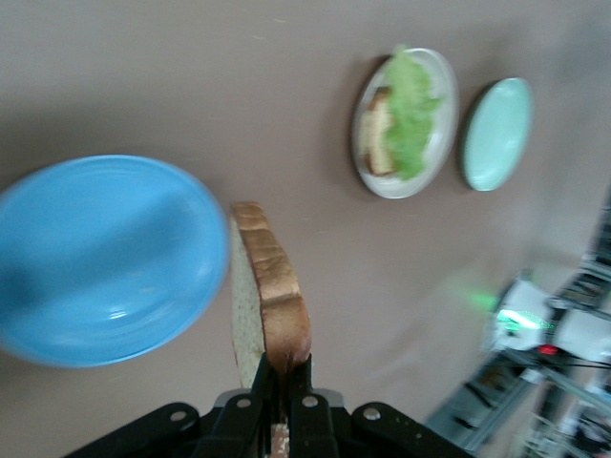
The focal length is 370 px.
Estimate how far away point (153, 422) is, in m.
0.10
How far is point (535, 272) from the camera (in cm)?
115.0
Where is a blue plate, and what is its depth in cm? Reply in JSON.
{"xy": [113, 240], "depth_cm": 33.2}
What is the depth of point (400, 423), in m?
0.10
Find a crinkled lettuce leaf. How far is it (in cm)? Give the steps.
Position in the image: (412, 107)
Edge pixels: (412, 177), (413, 59)
Size in pixels = √((413 − 412)² + (177 − 59)²) = 118 px
Actual size ≈ 14.8 cm
Depth = focal length × actual size ÷ size in pixels = 370 × 14.8 ÷ 118 = 46.4 cm
